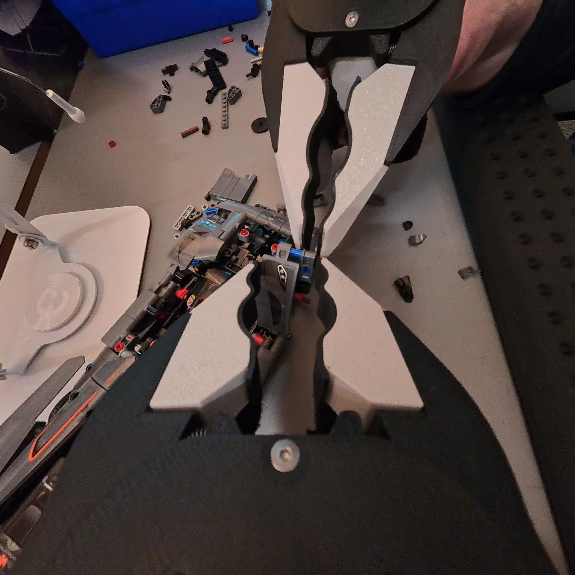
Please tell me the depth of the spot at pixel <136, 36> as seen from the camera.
Close to 14.6 inches.
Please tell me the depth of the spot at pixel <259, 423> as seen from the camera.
Close to 7.7 inches.
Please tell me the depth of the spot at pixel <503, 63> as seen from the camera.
Close to 7.5 inches.
